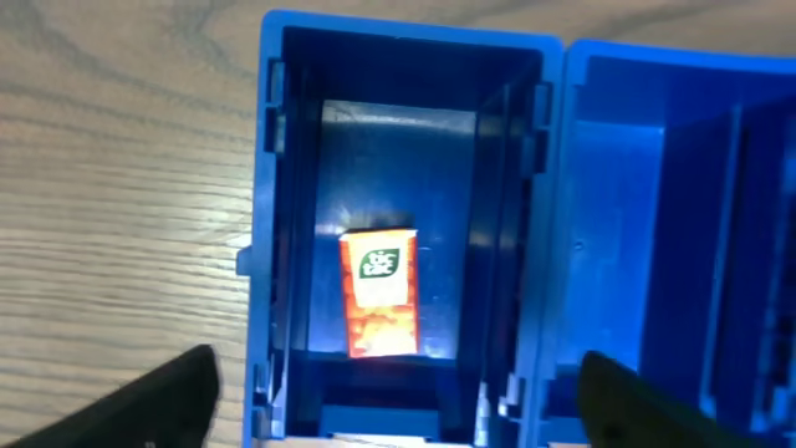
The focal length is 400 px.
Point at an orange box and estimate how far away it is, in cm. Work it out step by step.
Pixel: (377, 250)
Edge pixels: (377, 230), (384, 354)
Apparent size = sqrt((384 - 377)**2 + (354 - 230)**2) = 124 px
True size ~ 6.2 cm
Depth = focal length * true size / apparent size = 400 * 6.2 / 124 = 20.0 cm
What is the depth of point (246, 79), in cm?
20.8
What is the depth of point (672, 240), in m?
0.20
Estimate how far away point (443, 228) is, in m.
0.21
